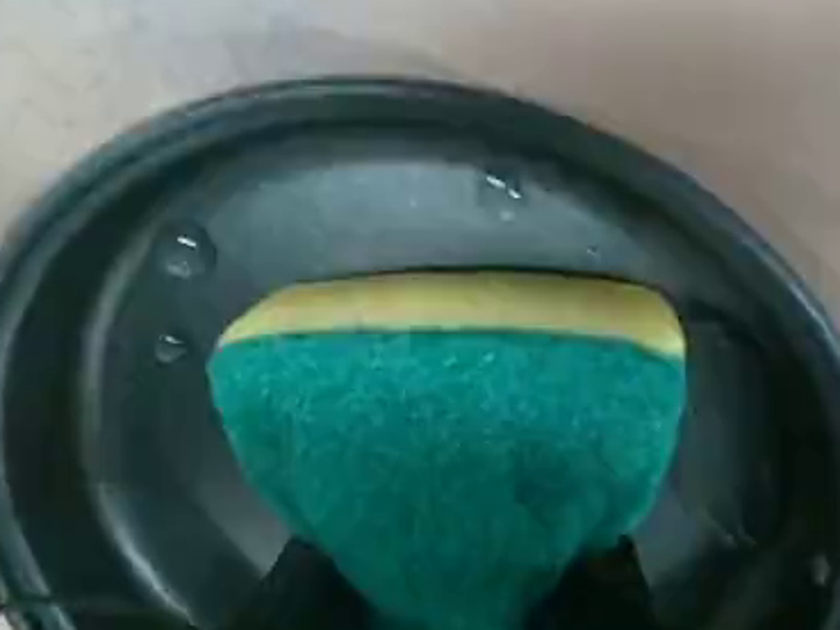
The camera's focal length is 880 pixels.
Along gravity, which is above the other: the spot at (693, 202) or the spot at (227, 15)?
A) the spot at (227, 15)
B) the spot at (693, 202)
B
